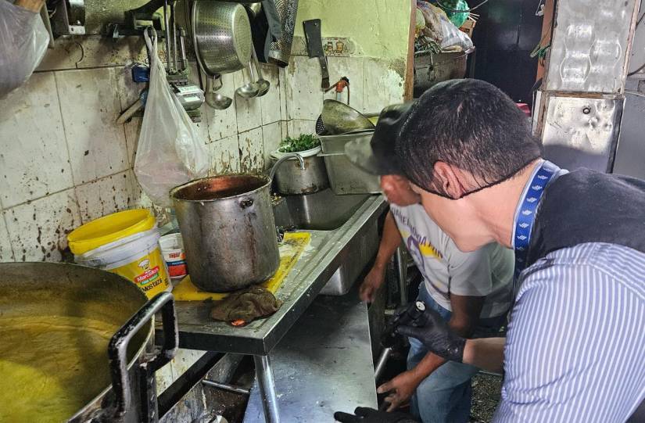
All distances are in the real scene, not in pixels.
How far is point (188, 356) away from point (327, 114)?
64.8 inches

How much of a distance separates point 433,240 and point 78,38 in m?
1.58

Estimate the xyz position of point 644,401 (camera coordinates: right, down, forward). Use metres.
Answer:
(0.74, 0.43, 1.02)

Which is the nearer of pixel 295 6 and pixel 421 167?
pixel 421 167

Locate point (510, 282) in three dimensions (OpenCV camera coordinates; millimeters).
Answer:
(882, 333, 2098)

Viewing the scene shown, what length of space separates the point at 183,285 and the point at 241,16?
4.55 feet

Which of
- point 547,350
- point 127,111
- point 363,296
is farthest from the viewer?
point 363,296

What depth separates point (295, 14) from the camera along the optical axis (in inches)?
115

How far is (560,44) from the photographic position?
8.21ft

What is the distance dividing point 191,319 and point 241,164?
58.6 inches

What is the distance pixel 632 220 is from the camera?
0.89 metres

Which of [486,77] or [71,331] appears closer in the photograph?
[71,331]

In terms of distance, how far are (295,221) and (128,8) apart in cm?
157

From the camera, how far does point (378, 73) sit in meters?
3.15

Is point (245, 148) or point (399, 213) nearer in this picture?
point (399, 213)

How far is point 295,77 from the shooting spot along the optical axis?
10.6 ft

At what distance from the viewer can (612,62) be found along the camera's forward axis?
2.43 metres

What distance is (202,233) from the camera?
4.87 feet

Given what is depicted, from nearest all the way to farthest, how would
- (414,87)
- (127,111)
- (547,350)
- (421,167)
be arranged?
(547,350)
(421,167)
(127,111)
(414,87)

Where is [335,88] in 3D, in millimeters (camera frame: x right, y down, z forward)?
(89, -874, 3189)

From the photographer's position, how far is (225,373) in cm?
248

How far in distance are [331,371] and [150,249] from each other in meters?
1.07

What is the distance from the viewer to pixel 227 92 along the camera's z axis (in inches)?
102
